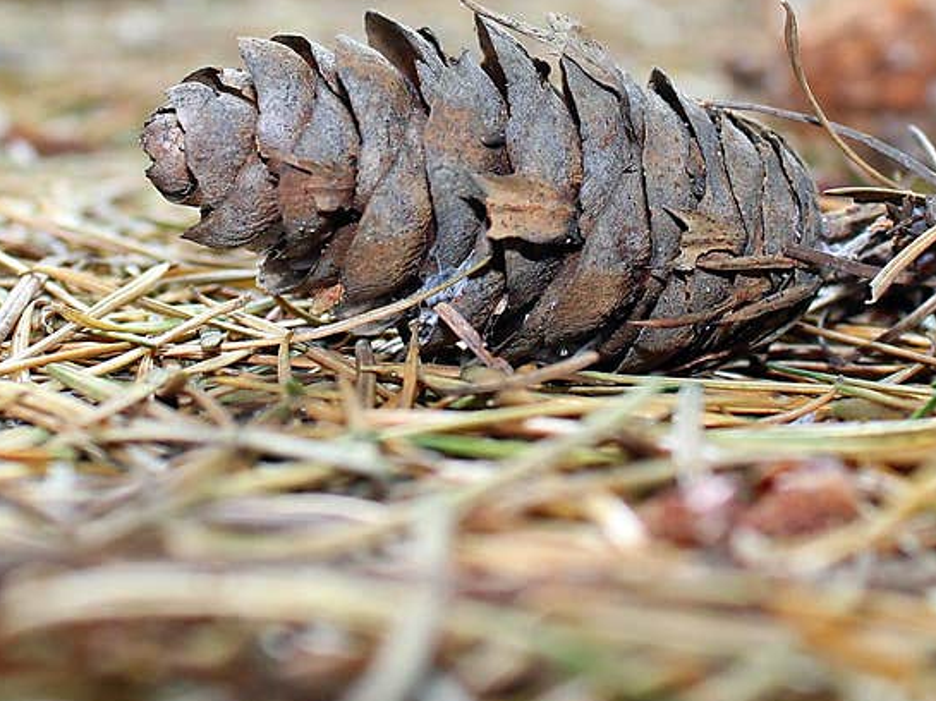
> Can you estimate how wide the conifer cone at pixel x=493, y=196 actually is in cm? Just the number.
3.1
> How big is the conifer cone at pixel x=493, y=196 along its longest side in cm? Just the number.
6.7
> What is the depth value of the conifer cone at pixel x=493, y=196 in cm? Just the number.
17.8
